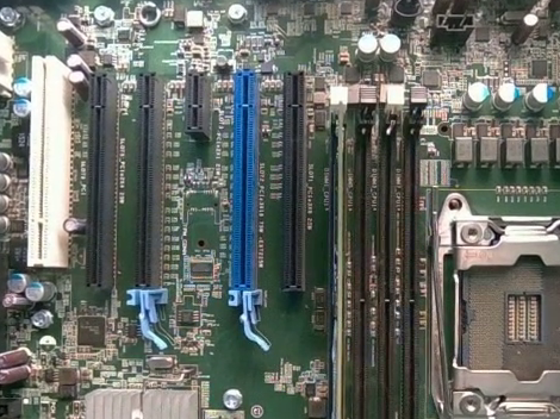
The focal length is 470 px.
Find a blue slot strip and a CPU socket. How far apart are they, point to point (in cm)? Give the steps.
Blue slot strip: pixel (246, 295), depth ≈ 18.7 cm
CPU socket: pixel (522, 327), depth ≈ 19.6 cm
Offset in the image plane ≈ 11.5 cm
Depth offset = 19.6 − 18.7 = 0.9 cm
Distance = √(offset in the image plane² + depth offset²) = √(11.5² + 0.9²) = 11.5 cm
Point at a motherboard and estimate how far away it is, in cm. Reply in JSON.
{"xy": [302, 216], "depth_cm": 19.7}
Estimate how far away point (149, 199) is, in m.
0.193
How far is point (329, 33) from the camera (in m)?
0.202
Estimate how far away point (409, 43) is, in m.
0.201
